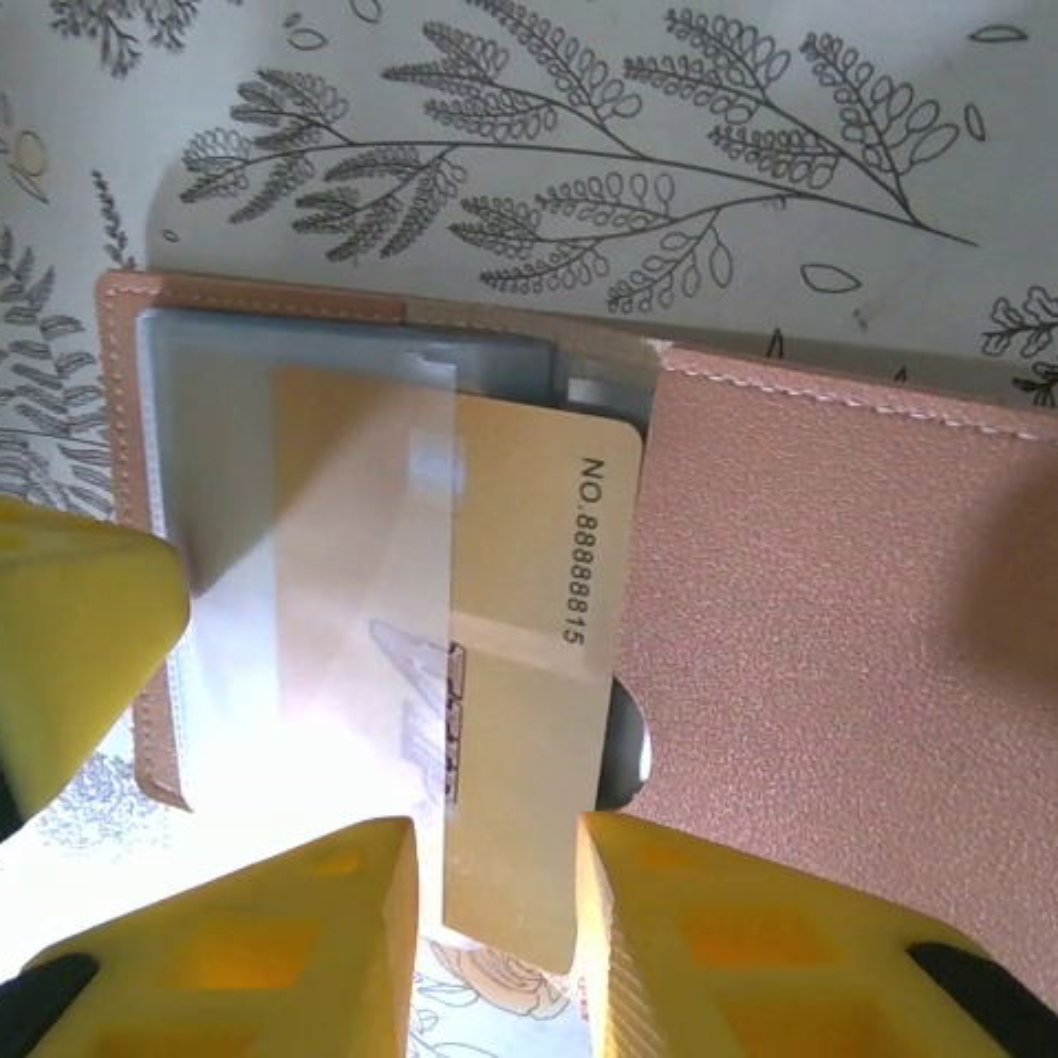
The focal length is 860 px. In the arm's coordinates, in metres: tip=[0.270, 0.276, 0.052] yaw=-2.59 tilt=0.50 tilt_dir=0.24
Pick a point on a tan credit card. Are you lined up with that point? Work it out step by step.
Tan credit card: at (514, 598)
Going straight down, the gripper lands at: (582, 747)
Offset right in the picture ≈ -0.010 m
Offset up in the picture ≈ 0.020 m
Picture right, in the arm's axes = (cos(yaw), sin(yaw)) = (cos(-2.59), sin(-2.59)) = (-0.852, -0.524)
Picture up, in the arm's axes = (-sin(yaw), cos(yaw)) = (0.524, -0.852)
Move = offset right × picture right + offset up × picture up = -0.010 × (-0.852, -0.524) + 0.020 × (0.524, -0.852) = (0.019, -0.012) m
New position = tip + move = (0.270, 0.276) + (0.019, -0.012) = (0.289, 0.264) m
Distance to move = √(0.019² + (-0.012)²) = 0.022 m
Lined up (within 0.02 m)? 0.022 ≥ 0.02, so no
